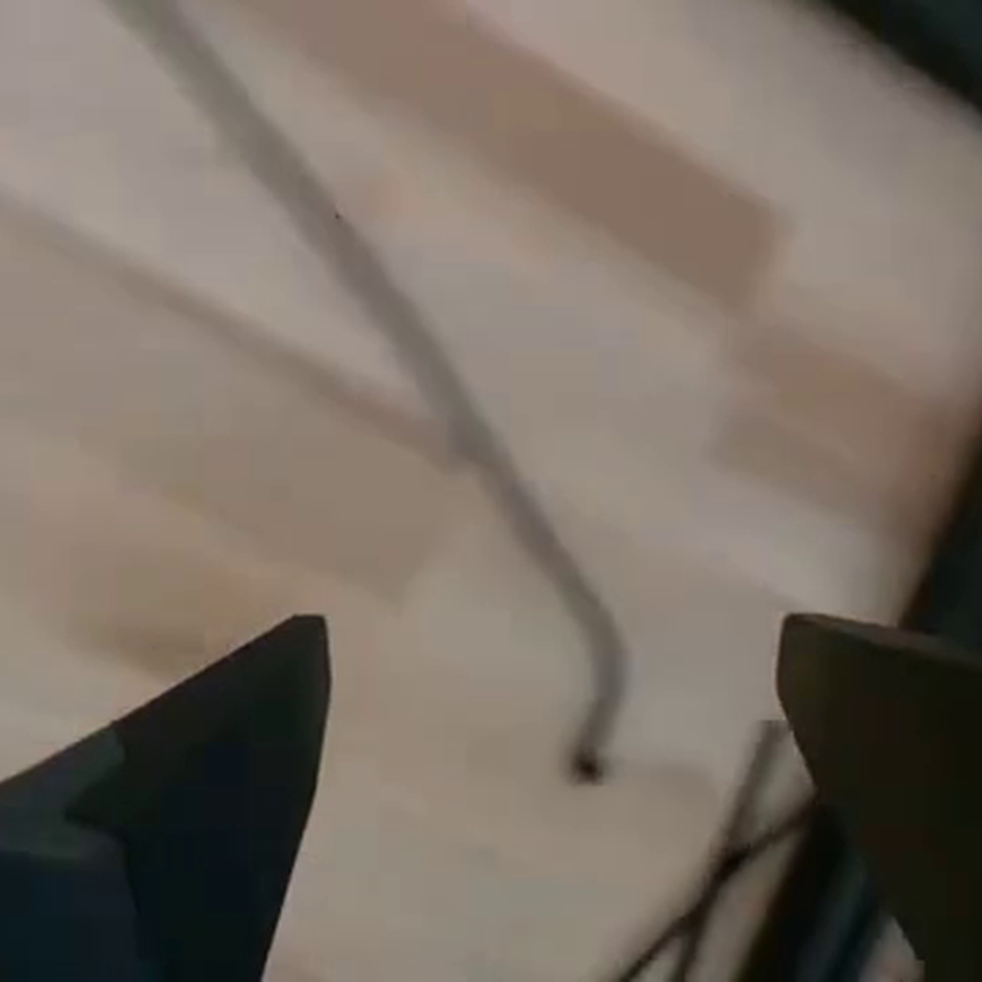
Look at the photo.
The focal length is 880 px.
Prompt: Please give the horizontal and the vertical move that line up the jaws with the thin grey strip near 385,312. Answer in centimetres.
Response: left by 3.0 cm, up by 2.4 cm

Prompt: How far ahead of the fingertips is the thin grey strip near 385,312, measured along the gripper's pointing direction, in centimetres?
Response: 11.0 cm

